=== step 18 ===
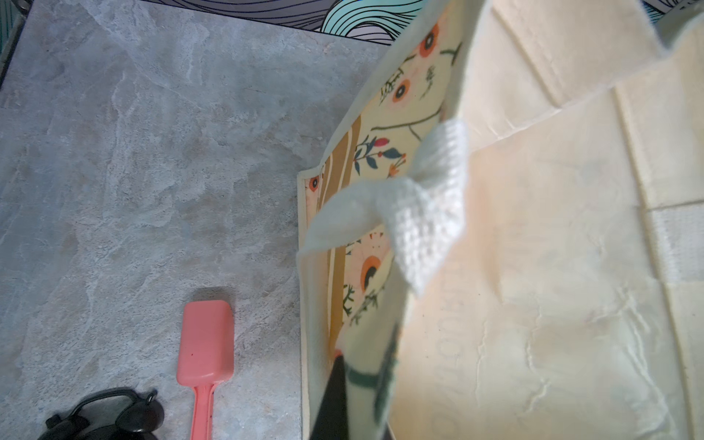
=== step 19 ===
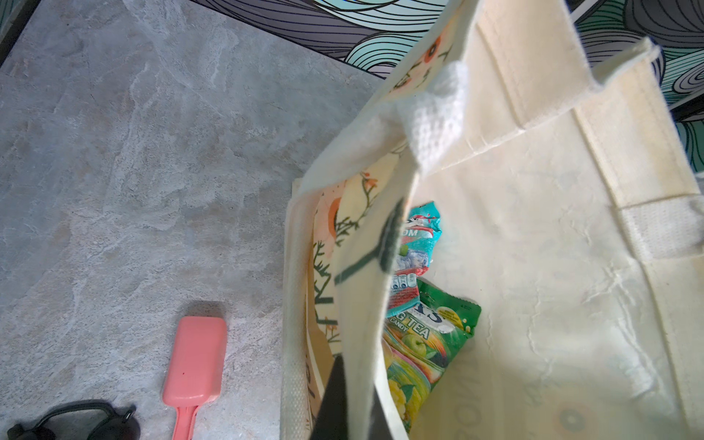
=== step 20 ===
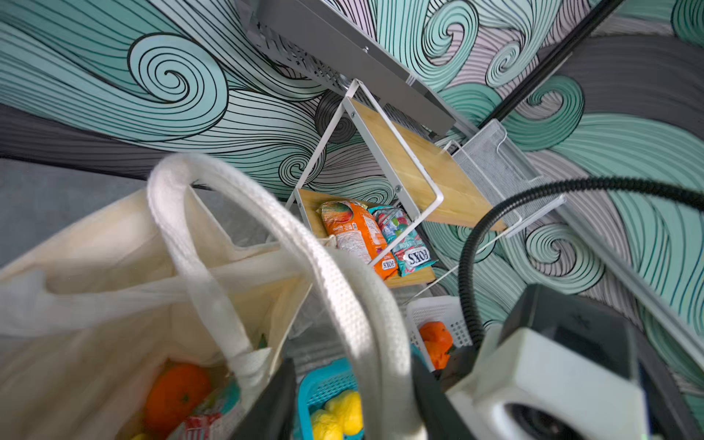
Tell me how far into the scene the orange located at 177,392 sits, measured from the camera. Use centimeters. About 28.3 centimetres
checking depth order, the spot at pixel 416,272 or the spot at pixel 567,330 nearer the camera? The spot at pixel 567,330
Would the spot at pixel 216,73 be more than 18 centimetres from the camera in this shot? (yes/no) Yes
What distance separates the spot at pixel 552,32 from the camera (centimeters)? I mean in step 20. About 60.5 centimetres
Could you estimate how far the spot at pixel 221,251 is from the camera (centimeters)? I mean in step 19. About 30.4 centimetres
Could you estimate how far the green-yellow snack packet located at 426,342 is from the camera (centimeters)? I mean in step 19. About 23.8 centimetres
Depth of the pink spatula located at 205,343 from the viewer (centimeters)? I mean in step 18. About 25.0 centimetres
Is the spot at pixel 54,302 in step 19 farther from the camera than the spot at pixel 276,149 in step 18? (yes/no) No
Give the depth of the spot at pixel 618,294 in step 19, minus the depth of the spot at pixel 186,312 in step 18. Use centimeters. -4.9 centimetres
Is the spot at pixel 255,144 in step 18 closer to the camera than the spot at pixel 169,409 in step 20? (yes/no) No
